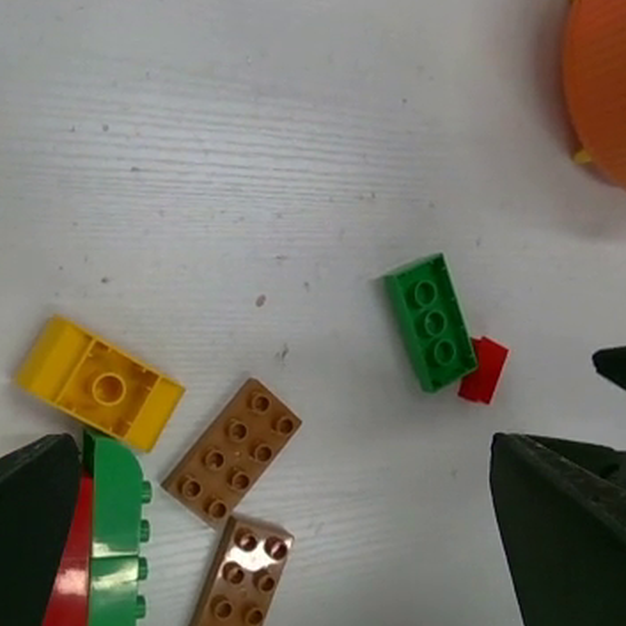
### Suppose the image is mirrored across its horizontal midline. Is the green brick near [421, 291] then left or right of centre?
right

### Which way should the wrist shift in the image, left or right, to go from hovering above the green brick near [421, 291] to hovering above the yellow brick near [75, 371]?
left

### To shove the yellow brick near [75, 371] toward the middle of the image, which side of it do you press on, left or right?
left

